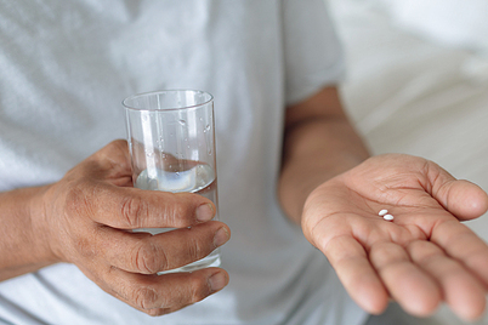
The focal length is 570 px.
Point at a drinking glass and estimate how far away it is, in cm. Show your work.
Position in the image: (174, 148)
Endpoints: (162, 92), (200, 267)
Span in pixels = √((200 − 162)² + (267 − 92)²) = 179 px
True span ≈ 12.3 cm
Distance from the camera = focal length × true span ÷ span in pixels = 570 × 12.3 ÷ 179 = 39.2 cm
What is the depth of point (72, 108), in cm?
47.8
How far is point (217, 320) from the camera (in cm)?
52.9
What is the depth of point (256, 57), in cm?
54.6
